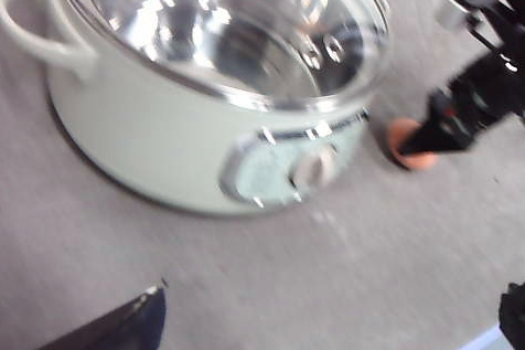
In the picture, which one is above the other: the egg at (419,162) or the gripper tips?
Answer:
the egg at (419,162)
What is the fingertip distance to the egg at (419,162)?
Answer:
40.9 centimetres
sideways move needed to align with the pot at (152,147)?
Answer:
11.8 centimetres to the left
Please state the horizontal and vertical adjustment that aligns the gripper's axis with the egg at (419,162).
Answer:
8.8 centimetres to the right; 7.4 centimetres down
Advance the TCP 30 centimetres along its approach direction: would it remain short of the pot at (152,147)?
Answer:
no
